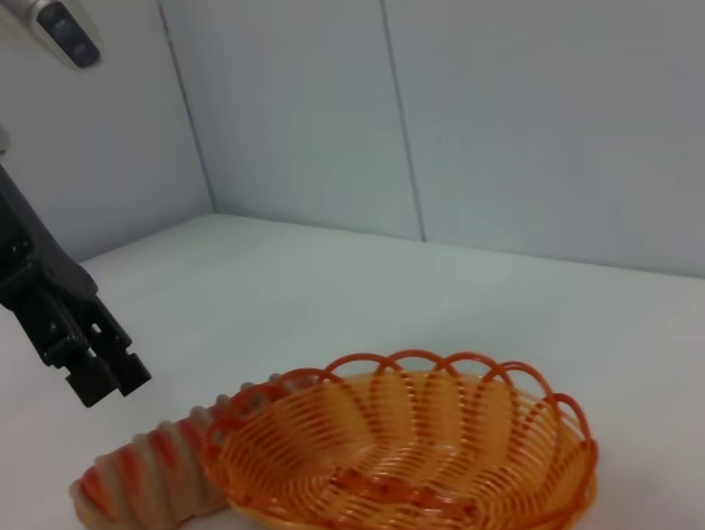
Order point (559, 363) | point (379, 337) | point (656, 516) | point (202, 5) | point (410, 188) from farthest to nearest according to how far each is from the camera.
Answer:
point (202, 5) > point (410, 188) > point (379, 337) > point (559, 363) > point (656, 516)

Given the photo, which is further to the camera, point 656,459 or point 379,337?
point 379,337

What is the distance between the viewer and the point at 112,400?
1.942 feet

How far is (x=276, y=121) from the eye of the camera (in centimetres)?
88.1

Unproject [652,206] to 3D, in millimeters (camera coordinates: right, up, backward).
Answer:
(213, 42, -566)

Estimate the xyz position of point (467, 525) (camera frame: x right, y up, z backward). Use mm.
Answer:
(52, -117, -358)

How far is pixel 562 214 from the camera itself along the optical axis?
62.8cm

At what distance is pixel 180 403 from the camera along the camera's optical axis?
0.562m

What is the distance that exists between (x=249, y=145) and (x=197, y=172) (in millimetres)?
151

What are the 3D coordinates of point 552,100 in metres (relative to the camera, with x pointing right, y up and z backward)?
(0.149, 0.122, -0.591)

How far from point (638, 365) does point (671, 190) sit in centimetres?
14.2

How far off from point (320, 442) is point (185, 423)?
7.4 cm

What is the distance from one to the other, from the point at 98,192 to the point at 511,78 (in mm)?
583

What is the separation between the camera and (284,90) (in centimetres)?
84.6

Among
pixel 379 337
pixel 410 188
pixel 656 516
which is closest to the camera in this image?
pixel 656 516

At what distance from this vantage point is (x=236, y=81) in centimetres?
91.2

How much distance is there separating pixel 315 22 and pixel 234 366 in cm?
35.3

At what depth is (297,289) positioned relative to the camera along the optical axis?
733mm

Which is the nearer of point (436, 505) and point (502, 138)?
point (436, 505)

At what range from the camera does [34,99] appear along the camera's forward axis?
91.8 centimetres

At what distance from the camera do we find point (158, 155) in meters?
1.027

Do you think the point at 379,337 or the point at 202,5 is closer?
the point at 379,337

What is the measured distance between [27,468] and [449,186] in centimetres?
41.1
